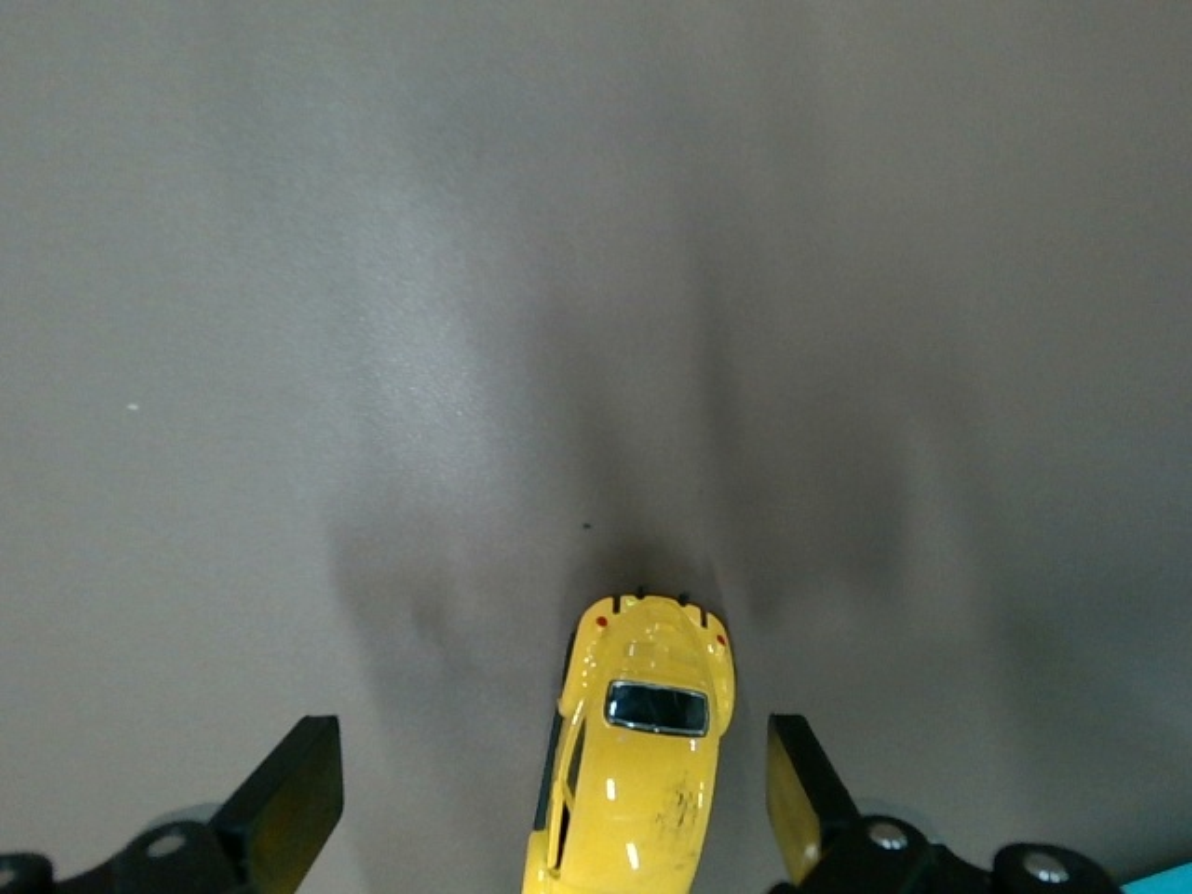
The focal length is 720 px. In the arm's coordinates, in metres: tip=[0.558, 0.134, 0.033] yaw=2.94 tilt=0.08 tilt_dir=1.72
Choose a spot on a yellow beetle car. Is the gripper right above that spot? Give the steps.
Yellow beetle car: at (643, 716)
Spot straight below the gripper: (558, 688)
Offset right in the image ≈ 0.021 m
Offset up in the image ≈ -0.001 m
Image right, in the arm's axes = (cos(yaw), sin(yaw)) = (cos(2.94), sin(2.94)) = (-0.980, 0.200)
Image up, in the arm's axes = (-sin(yaw), cos(yaw)) = (-0.200, -0.980)
Move = offset right * image right + offset up * image up = 0.021 * (-0.980, 0.200) + (-0.001) * (-0.200, -0.980) = (-0.020, 0.005) m
Goal = tip + move = (0.558, 0.134) + (-0.020, 0.005) = (0.538, 0.139) m
Distance to move = sqrt((-0.020)^2 + 0.005^2) = 0.021 m
Lined up (within 0.02 m)? 0.021 >= 0.02, so no
